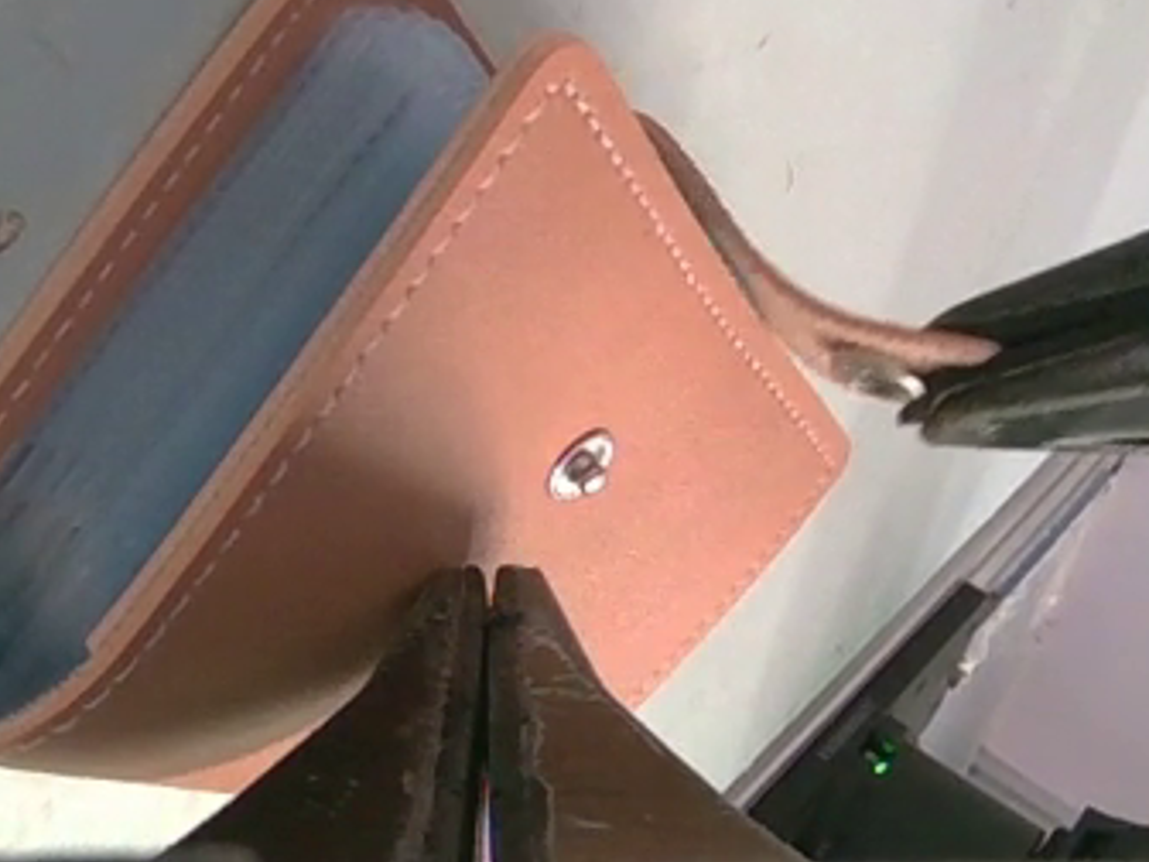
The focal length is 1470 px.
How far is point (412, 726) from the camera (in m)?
0.10
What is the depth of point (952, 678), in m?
0.56
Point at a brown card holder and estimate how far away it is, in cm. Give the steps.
Location: (545, 408)
Opposite edges: (174, 778), (655, 126)
Apparent span = sqrt((655 - 174)^2 + (778 - 126)^2) = 810 px
True span: about 6.8 cm
Depth = focal length * true span / apparent span = 1470 * 6.8 / 810 = 12.3 cm
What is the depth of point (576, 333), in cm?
13.2
